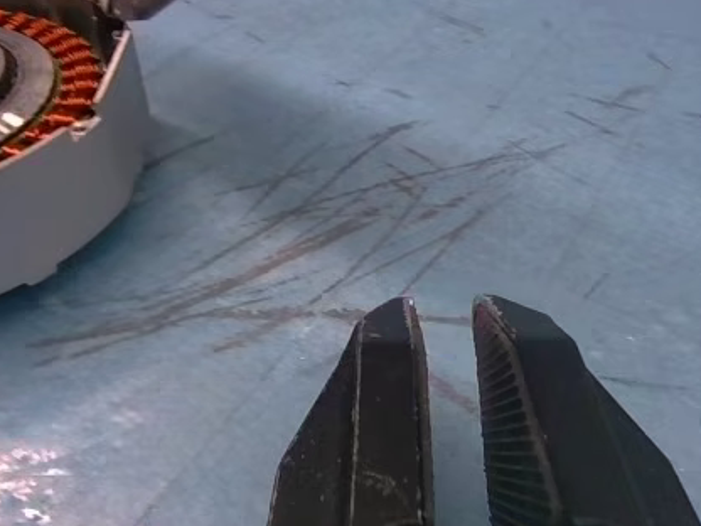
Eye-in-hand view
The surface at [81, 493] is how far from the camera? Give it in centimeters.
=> 10.8
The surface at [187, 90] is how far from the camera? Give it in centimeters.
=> 18.7
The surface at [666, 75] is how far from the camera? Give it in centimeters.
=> 19.6
